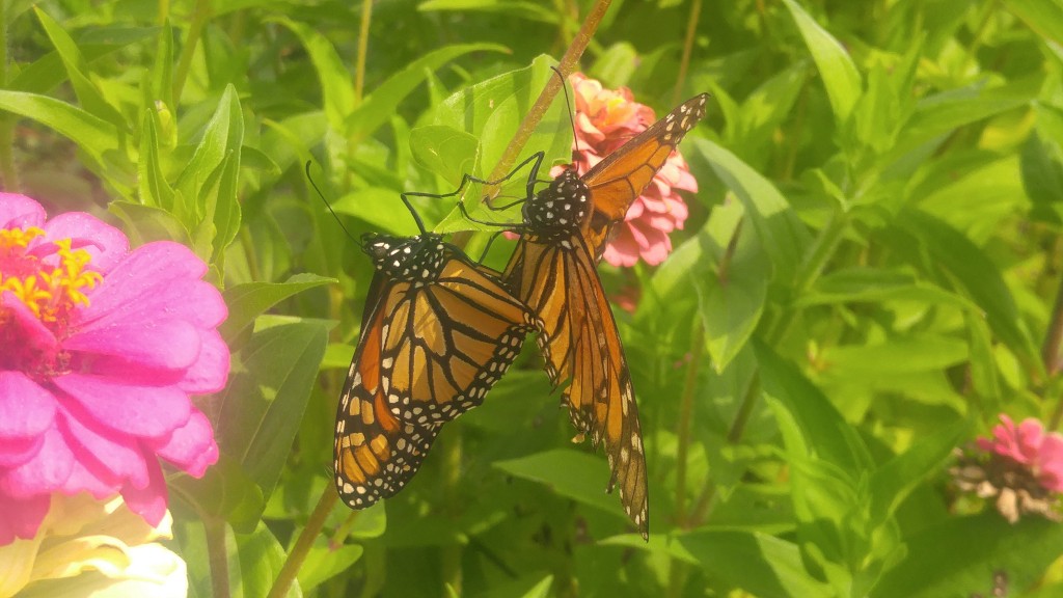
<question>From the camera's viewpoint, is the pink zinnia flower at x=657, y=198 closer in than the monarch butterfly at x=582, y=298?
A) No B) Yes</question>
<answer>A) No</answer>
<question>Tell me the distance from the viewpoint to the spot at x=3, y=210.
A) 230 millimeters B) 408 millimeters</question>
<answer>A) 230 millimeters</answer>
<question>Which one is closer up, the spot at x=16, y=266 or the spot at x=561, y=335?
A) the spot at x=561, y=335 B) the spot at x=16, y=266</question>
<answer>B) the spot at x=16, y=266</answer>
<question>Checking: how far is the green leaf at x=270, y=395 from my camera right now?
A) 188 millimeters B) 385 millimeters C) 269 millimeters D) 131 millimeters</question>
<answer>C) 269 millimeters</answer>
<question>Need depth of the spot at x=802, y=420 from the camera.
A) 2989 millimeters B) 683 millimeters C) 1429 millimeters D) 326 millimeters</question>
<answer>D) 326 millimeters</answer>
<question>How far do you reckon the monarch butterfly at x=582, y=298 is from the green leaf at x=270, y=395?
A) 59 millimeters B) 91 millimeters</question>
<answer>A) 59 millimeters</answer>
